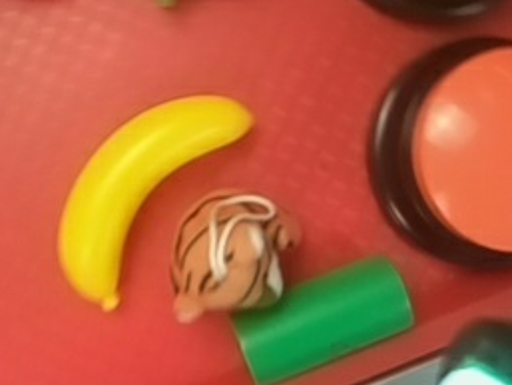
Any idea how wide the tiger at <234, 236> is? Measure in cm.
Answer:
3.4 cm.
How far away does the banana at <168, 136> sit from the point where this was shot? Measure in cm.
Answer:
23.2 cm.
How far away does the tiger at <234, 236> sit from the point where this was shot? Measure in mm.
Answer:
204 mm.
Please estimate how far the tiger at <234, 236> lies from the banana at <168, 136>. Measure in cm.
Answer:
4.8 cm.
